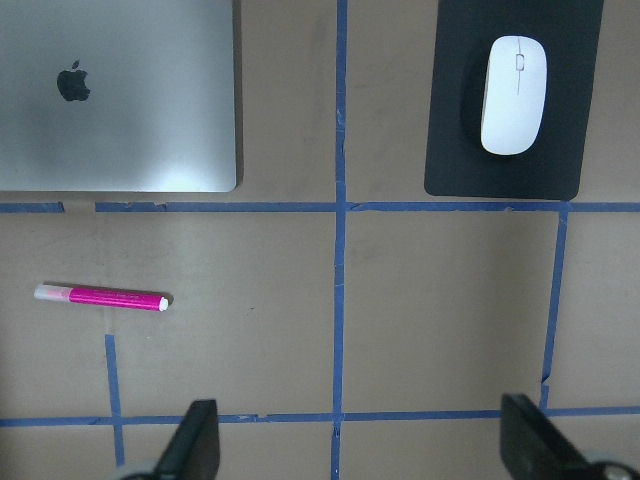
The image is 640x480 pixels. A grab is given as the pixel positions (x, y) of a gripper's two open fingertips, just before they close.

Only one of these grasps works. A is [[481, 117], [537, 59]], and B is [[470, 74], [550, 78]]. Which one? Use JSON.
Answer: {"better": "B", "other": "too_narrow"}

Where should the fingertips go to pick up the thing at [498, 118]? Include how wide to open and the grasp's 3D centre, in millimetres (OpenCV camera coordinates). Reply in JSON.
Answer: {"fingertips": [[469, 94], [546, 100]], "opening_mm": 79, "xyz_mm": [187, -143, 467]}

